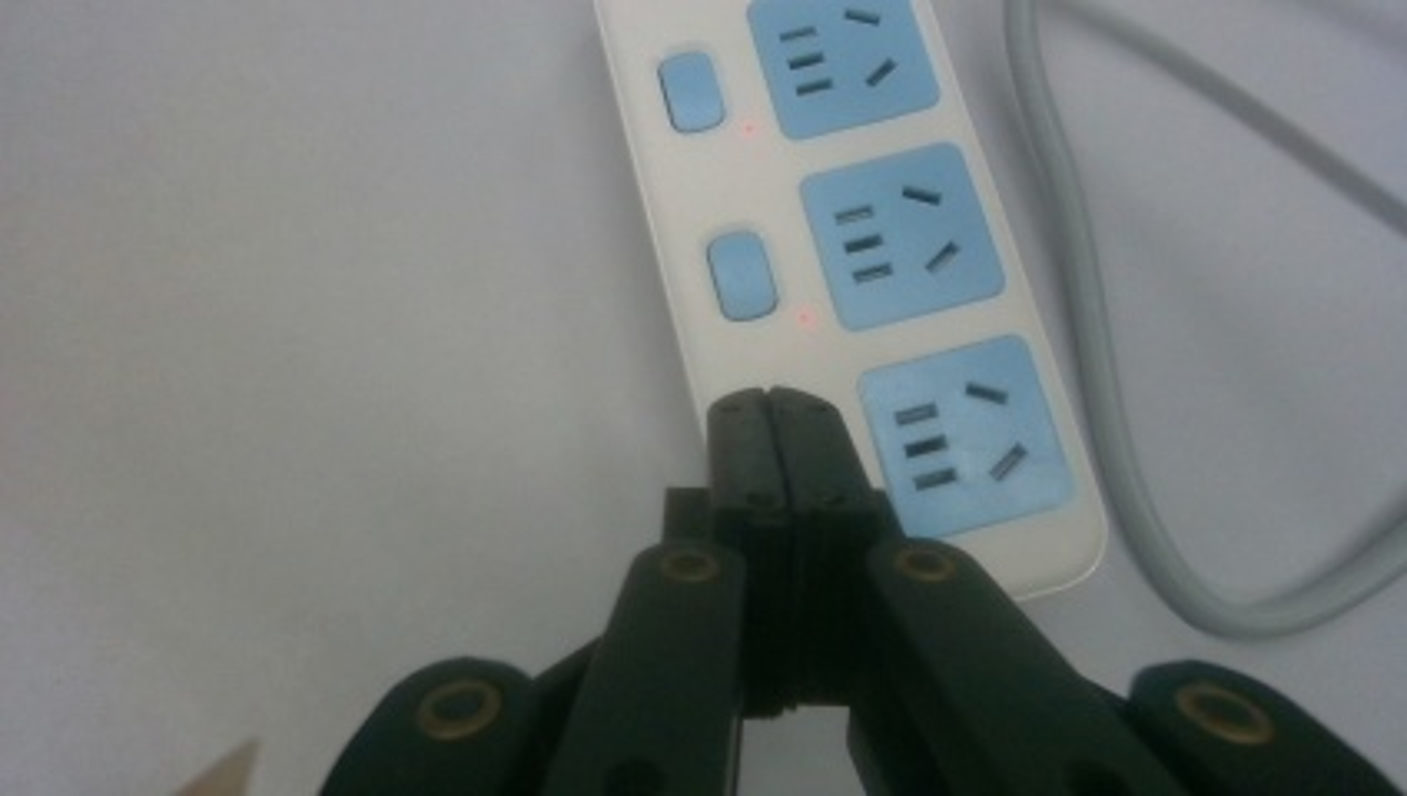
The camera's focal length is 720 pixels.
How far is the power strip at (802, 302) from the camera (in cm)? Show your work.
Physical span ≈ 6.9 cm
Opposite edges: (682, 343), (1009, 234)
Apparent span = √((1009 − 682)² + (343 − 234)²) = 345 px
Depth = focal length × physical span / apparent span = 720 × 6.9 / 345 = 14.4 cm
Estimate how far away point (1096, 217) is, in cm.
17.2
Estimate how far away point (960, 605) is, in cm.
6.5
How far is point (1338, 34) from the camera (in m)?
0.177
